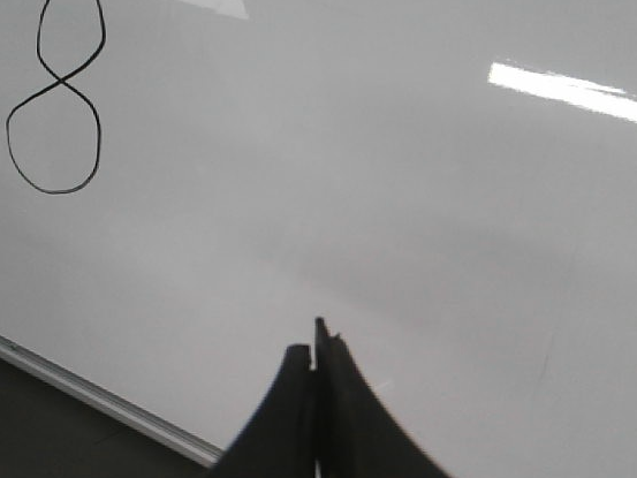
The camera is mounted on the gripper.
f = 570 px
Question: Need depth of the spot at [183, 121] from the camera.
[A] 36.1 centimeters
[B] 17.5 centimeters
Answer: [A] 36.1 centimeters

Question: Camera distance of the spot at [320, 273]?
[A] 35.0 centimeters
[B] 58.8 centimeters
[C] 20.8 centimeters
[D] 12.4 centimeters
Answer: [A] 35.0 centimeters

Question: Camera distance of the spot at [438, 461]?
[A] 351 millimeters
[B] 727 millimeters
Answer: [A] 351 millimeters

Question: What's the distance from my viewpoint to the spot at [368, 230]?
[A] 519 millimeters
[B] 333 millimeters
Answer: [B] 333 millimeters

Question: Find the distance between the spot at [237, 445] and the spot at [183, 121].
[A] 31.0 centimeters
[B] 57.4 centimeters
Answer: [A] 31.0 centimeters

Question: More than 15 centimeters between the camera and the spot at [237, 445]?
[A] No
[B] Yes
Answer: [A] No

